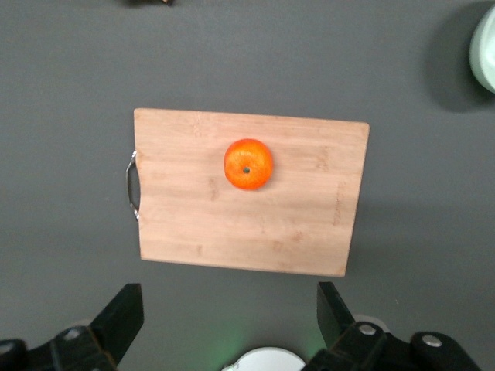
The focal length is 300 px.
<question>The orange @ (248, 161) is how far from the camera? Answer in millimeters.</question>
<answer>I'd say 378 mm.</answer>
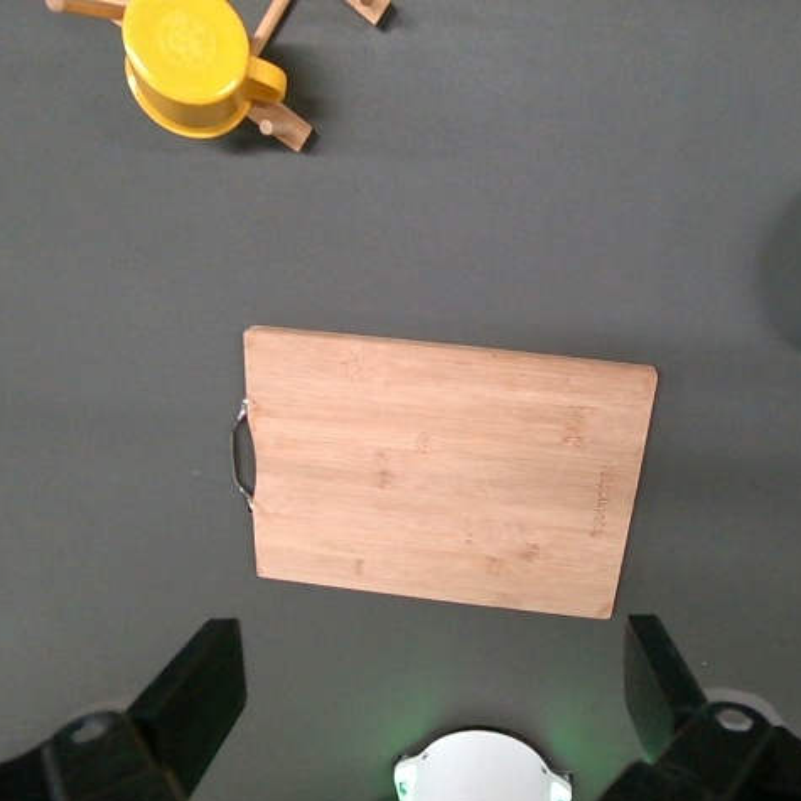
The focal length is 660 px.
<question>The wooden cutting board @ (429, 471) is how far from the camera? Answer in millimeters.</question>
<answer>I'd say 554 mm.</answer>
